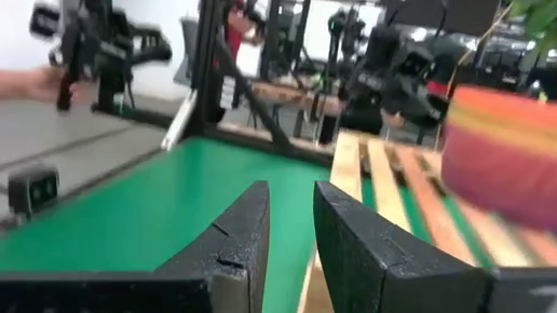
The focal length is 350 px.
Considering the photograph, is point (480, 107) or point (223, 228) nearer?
point (223, 228)

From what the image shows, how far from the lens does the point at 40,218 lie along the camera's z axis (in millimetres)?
400

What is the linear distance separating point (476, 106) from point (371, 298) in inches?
7.56

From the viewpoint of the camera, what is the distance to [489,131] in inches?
8.15

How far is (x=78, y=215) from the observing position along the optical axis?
42.2 cm

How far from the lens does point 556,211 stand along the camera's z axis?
195mm

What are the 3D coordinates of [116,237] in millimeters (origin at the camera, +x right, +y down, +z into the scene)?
(-184, 92, 396)

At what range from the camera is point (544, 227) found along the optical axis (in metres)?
0.201

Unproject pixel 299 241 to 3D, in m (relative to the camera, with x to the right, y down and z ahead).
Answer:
(0.027, 0.110, 0.468)

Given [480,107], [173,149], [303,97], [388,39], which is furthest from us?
[303,97]

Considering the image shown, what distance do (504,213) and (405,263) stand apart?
0.600ft

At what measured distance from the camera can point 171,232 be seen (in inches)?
16.83

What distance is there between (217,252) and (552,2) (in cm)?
54.9

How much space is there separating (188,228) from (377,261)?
0.411 meters

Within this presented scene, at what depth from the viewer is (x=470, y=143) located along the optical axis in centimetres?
21.7

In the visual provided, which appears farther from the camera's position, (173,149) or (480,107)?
(173,149)

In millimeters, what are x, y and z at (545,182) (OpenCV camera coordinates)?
(143, 14, 193)

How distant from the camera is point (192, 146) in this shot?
2.524 feet

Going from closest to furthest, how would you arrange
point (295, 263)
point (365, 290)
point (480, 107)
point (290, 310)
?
1. point (365, 290)
2. point (480, 107)
3. point (290, 310)
4. point (295, 263)

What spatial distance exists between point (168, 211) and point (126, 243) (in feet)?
0.302

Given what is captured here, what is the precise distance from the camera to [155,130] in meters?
0.854

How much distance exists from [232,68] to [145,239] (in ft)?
1.571
